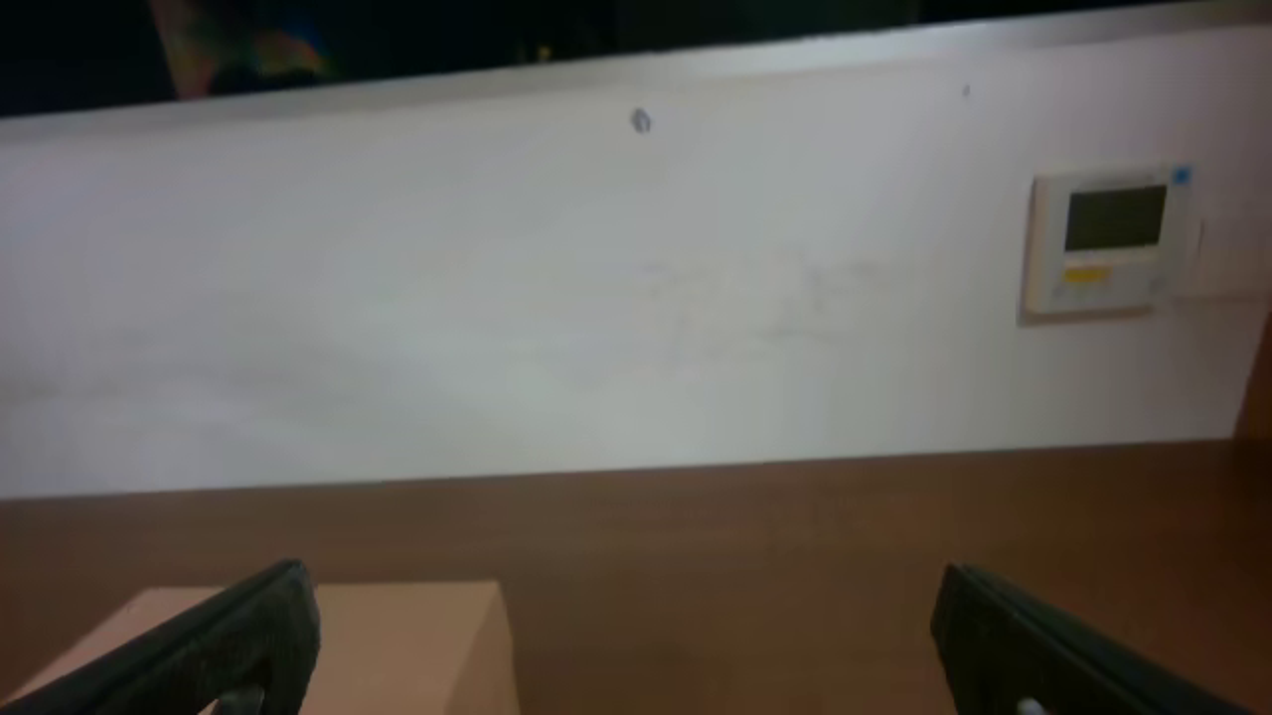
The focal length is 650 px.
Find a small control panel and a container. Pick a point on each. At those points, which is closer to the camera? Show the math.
Small control panel: at (1104, 237), depth ≈ 55.8 cm
Container: at (378, 640), depth ≈ 28.9 cm
Depths: 28.9 < 55.8
Closer to the camera: container
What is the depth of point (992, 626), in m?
0.080
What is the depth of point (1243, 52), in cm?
51.4
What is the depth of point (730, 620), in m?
0.424
